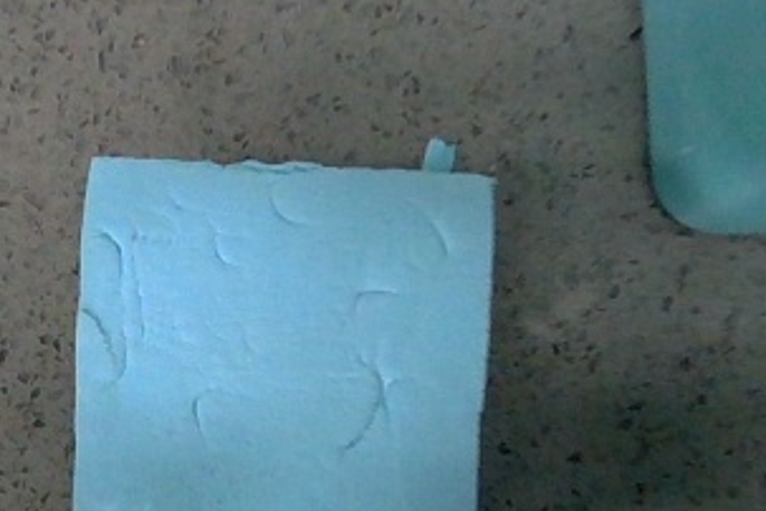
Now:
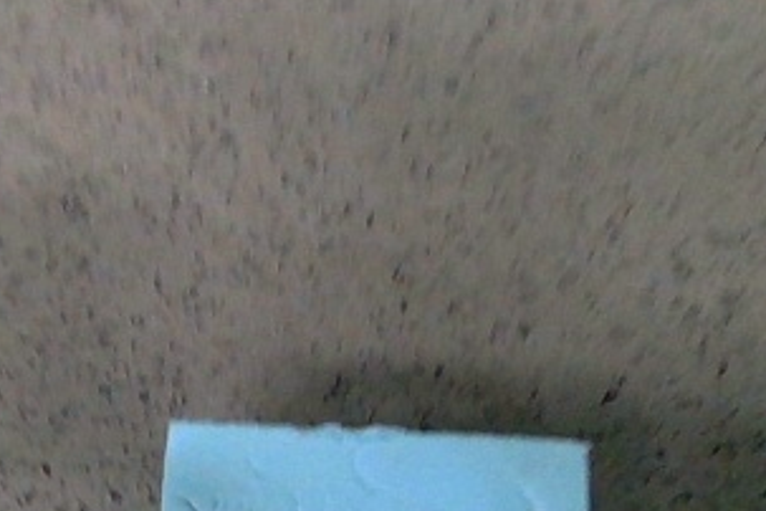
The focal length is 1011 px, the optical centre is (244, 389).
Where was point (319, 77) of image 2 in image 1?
out of view
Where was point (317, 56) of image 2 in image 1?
out of view
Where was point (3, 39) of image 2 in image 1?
out of view
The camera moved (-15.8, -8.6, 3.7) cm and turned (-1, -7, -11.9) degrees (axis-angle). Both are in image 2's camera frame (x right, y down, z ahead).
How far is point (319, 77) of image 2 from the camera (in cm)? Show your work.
Match in image 1: out of view, so can't triangulate
Depth ≈ 20.5 cm
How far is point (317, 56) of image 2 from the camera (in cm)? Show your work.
Match in image 1: out of view, so can't triangulate
Depth ≈ 20.5 cm
